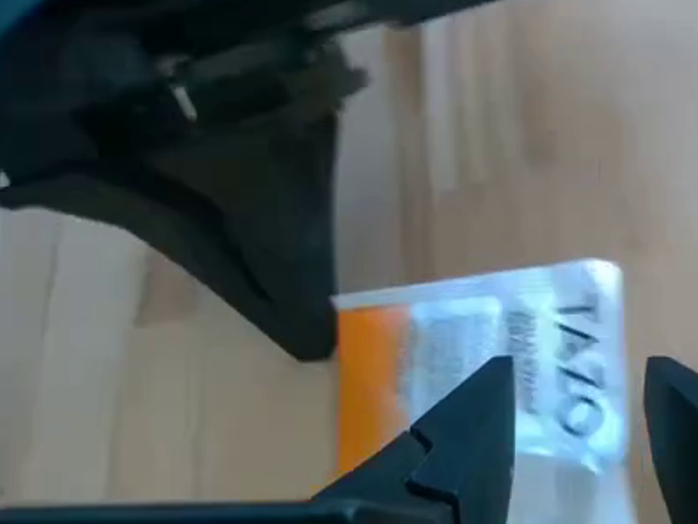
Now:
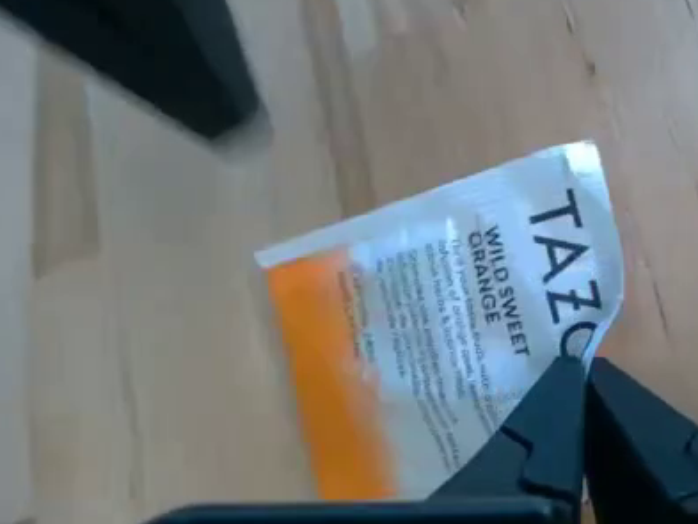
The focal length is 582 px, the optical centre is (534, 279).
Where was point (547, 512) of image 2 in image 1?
on the gripper
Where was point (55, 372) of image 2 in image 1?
[139, 411]
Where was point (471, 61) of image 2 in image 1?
[533, 218]
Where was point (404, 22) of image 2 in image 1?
[482, 173]
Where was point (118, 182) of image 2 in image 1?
hidden
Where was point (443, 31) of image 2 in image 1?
[513, 187]
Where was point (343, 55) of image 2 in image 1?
[427, 190]
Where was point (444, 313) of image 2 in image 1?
hidden
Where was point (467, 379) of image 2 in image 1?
hidden
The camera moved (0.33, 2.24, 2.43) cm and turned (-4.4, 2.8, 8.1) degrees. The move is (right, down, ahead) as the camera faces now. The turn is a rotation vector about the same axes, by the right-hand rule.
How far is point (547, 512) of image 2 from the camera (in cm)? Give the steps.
Match in image 1: it moves with the camera, so can't triangulate
Estimated depth ≈ 3.5 cm
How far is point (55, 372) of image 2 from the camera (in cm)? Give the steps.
Match in image 1: (139, 411)
Lens distortion: small
With the camera's turn undone = (139, 411) rotated by (4.4, -2.8, -8.1) degrees = (124, 425)
Shift in x = 124 − 55 = 69 px
Pixels from centre = 124 − 534 = -410 px
Depth = (focal length × move right − pixels from centre × move ahead) / shift = (582 × 0.33 − (-410) × 2.43) / 69 = (192.06 − (-996.3)) / 69 = 1188.36 / 69 = 17.2 cm
